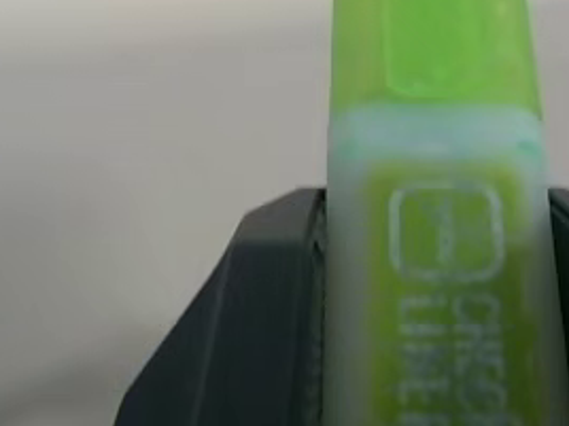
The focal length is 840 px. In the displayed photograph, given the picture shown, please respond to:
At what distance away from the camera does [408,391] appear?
0.076m

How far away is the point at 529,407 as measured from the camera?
0.075 m

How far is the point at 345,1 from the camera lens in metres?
0.103

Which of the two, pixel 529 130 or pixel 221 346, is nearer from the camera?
pixel 221 346

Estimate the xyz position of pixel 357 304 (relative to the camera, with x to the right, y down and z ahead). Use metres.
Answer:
(0.007, 0.009, 0.080)

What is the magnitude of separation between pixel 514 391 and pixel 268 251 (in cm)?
2.5

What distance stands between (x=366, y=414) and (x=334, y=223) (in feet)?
0.066

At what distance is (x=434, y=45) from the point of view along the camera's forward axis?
9.6 centimetres

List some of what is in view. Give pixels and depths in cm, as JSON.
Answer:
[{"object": "stubby translucent lime-green marker", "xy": [438, 280], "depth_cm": 8.1}]

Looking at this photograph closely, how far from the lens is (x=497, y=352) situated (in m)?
0.076

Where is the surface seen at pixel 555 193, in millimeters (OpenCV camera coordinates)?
(28, -2, 86)

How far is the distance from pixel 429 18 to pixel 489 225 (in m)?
0.029

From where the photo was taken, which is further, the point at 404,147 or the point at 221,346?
the point at 404,147

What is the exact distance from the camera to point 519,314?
0.077 m

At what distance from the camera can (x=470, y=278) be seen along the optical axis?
3.15 inches

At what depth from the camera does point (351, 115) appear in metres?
0.095
